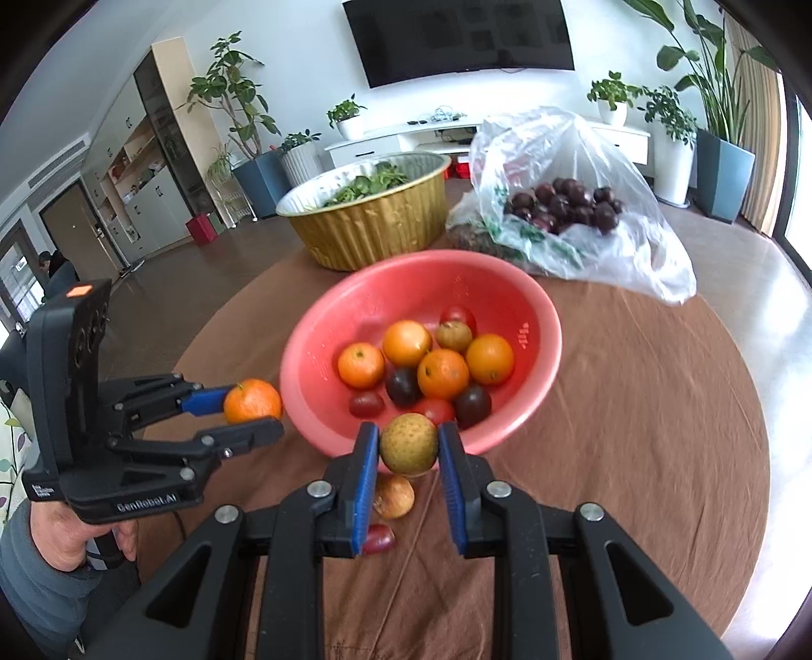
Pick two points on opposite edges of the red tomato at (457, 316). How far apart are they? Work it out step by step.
True span ≈ 2.9 cm
Edges: (443, 311), (476, 324)
Span in the image = √((476 − 443)² + (324 − 311)²) = 35 px
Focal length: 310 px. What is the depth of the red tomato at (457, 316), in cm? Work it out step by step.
Depth = focal length × true span / span in the image = 310 × 2.9 / 35 = 25.7 cm
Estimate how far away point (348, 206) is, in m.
0.290
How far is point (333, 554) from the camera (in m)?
0.066
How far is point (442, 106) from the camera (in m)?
1.563
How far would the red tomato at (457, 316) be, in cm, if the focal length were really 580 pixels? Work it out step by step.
Depth = focal length × true span / span in the image = 580 × 2.9 / 35 = 48.1 cm
